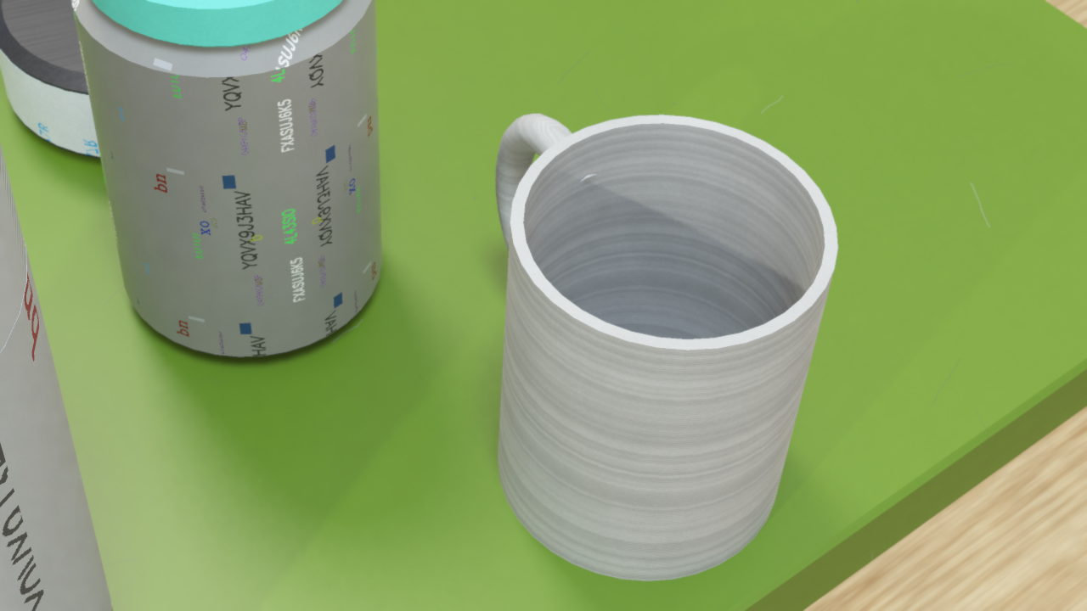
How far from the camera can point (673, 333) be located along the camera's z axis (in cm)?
49.4

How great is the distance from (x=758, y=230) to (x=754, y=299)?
24 mm

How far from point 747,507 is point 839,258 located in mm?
118

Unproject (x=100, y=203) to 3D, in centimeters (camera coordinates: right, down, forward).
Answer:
(-13.5, -3.1, 53.7)

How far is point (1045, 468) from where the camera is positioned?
5.021 ft

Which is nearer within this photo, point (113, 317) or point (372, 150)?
point (372, 150)

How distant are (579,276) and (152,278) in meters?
0.116

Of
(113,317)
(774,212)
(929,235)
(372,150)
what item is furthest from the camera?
(929,235)

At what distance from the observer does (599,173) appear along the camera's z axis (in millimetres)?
445

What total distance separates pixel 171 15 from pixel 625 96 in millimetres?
209

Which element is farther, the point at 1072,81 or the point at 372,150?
the point at 1072,81

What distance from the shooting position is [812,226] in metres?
0.425

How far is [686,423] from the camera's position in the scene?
16.05 inches

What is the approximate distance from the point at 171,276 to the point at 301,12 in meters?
0.094

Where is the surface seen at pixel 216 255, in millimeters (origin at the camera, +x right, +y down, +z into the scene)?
(-86, -13, 461)

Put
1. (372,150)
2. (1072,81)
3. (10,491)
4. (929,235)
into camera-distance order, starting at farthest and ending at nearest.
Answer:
(1072,81), (929,235), (372,150), (10,491)

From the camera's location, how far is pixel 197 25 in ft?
1.339

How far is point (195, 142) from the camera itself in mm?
432

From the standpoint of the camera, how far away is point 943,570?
1453mm

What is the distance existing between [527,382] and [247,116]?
0.307ft

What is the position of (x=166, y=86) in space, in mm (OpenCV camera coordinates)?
(-90, -52, 420)

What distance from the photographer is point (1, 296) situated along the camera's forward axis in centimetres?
29.3
